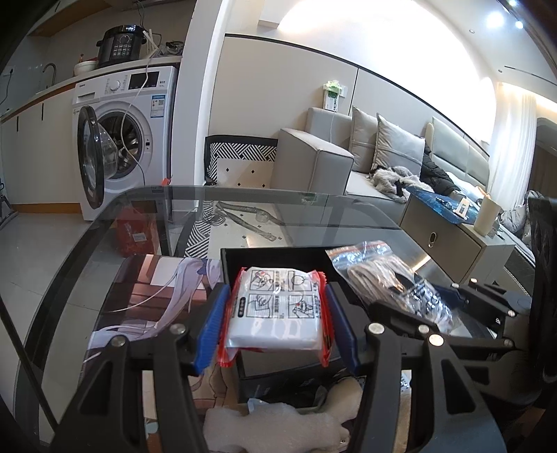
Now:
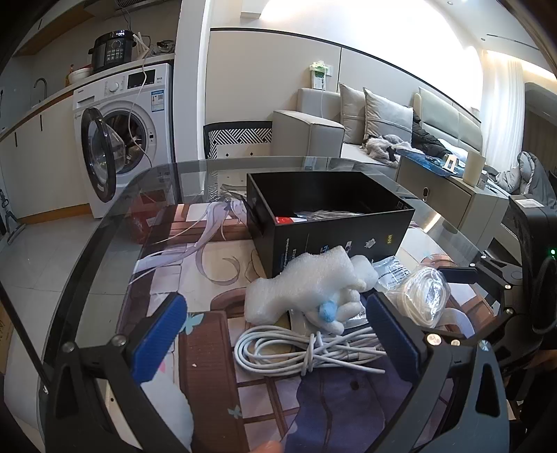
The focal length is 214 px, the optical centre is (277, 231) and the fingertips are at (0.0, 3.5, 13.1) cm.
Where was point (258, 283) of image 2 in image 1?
[221, 413]
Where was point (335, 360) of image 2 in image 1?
out of view
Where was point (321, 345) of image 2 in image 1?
out of view
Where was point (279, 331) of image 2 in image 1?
out of view
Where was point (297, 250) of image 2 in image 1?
[271, 388]
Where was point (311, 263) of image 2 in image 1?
[284, 420]
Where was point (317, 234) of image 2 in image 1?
[297, 375]
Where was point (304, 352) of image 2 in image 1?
out of view
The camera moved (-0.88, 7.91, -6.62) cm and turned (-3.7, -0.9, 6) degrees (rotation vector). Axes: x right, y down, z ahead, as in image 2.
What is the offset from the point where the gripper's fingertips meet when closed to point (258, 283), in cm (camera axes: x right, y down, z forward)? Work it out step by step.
In image 1: (221, 413)
Lens distortion: too large to triangulate
Estimated depth ≈ 17.4 cm
Right of the camera = (x − centre x) × depth ÷ focal length = (258 − 277) × 17.4 ÷ 214 = -1.5 cm
Down from the camera = (y − centre y) × depth ÷ focal length = (283 − 231) × 17.4 ÷ 214 = 4.2 cm
Offset = (right, down, depth) − fingertips = (-1.5, 4.2, 17.4) − (0.0, 3.5, 13.1) = (-1.5, 0.7, 4.3) cm
Would closing now pinch that exact spot? no
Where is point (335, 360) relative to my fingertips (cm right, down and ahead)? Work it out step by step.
In image 1: out of view, so can't triangulate
Estimated depth ≈ 13.2 cm
Right of the camera ≈ 4.2 cm
Down from the camera ≈ 9.3 cm
Offset = (right, down, depth) − fingertips = (4.2, 9.3, 13.2) − (0.0, 3.5, 13.1) = (4.2, 5.8, 0.1) cm
Would closing now pinch that exact spot? no
